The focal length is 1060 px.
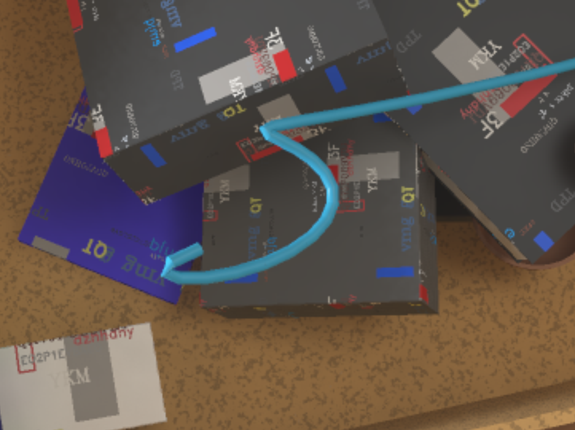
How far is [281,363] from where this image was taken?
2.444ft

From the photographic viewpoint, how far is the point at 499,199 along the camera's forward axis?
0.66 m

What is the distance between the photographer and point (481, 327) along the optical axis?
767 mm

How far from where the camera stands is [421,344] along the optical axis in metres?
0.76

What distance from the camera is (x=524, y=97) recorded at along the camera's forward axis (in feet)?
2.18

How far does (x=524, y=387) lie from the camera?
2.506 feet

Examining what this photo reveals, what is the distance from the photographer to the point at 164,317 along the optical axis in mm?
740

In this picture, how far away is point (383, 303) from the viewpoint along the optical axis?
0.65 metres
